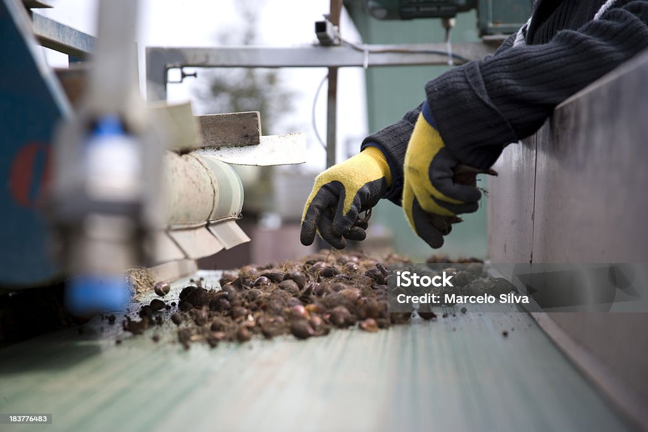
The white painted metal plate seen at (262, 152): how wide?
0.04m
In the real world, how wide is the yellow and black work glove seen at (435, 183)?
0.11m
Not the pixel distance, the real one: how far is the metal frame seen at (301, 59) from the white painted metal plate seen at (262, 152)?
0.51m
